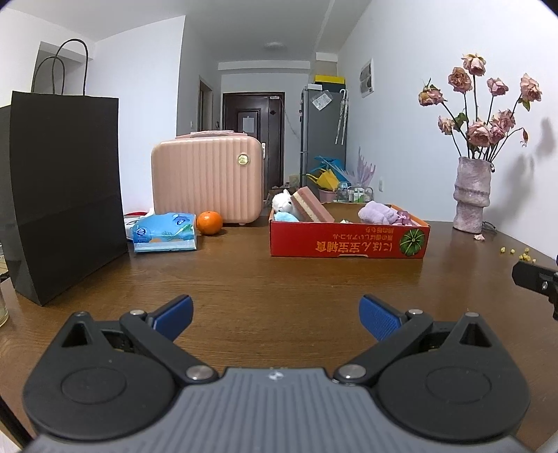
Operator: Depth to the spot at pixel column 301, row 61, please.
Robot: About 3.96 m
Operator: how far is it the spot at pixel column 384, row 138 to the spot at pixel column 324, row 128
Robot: About 1.27 m
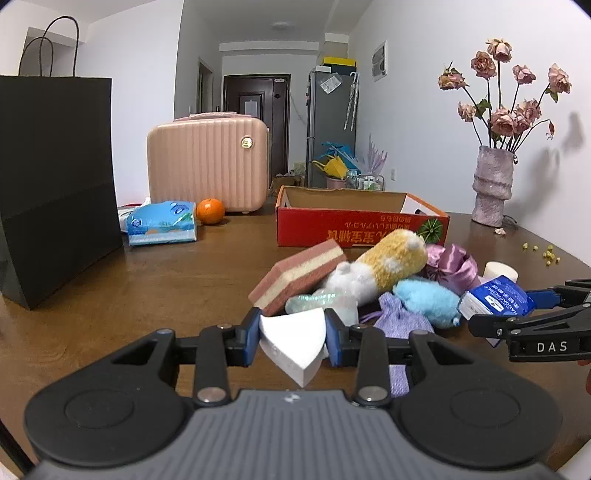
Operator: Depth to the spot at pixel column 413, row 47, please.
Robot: About 1.40 m
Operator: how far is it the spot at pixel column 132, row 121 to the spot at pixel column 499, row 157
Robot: About 3.13 m
